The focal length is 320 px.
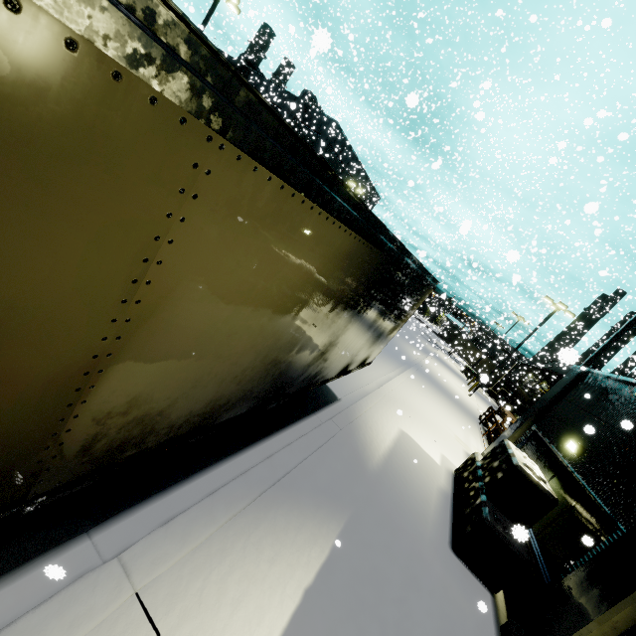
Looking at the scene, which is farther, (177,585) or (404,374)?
(404,374)

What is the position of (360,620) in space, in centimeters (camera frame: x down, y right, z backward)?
(354, 49, -372)

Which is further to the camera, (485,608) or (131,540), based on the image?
(485,608)

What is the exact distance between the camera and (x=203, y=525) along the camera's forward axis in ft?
11.2

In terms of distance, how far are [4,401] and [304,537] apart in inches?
154

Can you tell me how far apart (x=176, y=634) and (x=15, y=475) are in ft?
6.36

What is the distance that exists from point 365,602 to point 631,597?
130 inches

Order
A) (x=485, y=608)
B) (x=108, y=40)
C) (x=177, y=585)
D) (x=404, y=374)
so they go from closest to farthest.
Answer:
(x=108, y=40) → (x=177, y=585) → (x=485, y=608) → (x=404, y=374)

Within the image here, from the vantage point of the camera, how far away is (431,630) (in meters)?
4.28

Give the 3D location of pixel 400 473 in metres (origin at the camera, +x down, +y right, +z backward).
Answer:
(3.62, 1.93, -7.41)

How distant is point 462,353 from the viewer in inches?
1954

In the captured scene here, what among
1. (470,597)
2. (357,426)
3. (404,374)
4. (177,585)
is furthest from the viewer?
(404,374)

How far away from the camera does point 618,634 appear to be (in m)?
3.96

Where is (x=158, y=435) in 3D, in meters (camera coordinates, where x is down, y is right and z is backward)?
(1.00, -1.35, -2.70)

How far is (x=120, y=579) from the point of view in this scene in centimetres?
261

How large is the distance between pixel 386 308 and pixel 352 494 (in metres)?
3.32

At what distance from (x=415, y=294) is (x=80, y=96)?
6.47 metres

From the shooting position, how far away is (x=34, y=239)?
3.56 feet

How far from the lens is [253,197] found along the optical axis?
5.46ft

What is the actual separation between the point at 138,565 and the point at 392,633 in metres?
3.16

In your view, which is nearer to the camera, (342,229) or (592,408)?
(342,229)

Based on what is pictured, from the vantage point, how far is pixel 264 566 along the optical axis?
350 centimetres

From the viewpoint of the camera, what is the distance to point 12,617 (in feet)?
7.48
